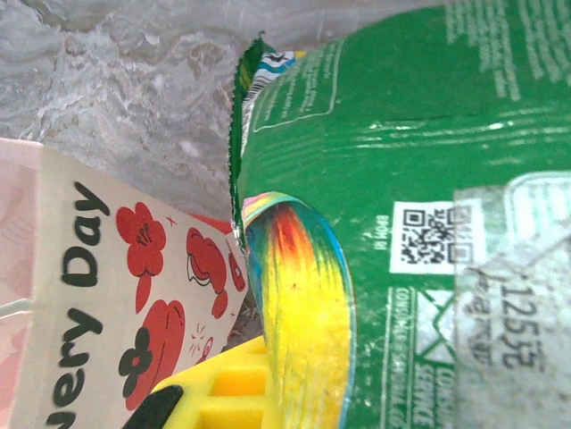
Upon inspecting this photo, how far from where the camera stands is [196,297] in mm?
226

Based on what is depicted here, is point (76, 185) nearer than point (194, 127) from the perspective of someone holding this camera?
Yes

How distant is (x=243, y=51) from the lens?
41.6 cm

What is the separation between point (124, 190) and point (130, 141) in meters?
0.303

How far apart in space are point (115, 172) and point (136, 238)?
0.309m

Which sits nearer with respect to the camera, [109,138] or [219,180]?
[219,180]

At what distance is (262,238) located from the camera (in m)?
0.068

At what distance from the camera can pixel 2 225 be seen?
0.851 ft

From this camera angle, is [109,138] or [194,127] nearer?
[194,127]

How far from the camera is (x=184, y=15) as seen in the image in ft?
1.504

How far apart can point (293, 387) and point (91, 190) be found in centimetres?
13.5

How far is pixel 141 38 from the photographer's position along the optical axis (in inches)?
18.67

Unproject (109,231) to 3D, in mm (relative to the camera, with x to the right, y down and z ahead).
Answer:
(-80, 8, 157)

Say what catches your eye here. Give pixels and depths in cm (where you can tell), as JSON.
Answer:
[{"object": "apple-printed bag wall", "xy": [97, 295], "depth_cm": 14.5}, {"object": "green packet", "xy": [419, 161]}]

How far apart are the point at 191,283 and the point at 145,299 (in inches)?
1.79

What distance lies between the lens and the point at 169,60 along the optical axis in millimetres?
450

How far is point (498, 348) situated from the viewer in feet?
0.149

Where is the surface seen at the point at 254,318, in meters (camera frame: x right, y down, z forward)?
(-0.032, 0.103, 0.348)
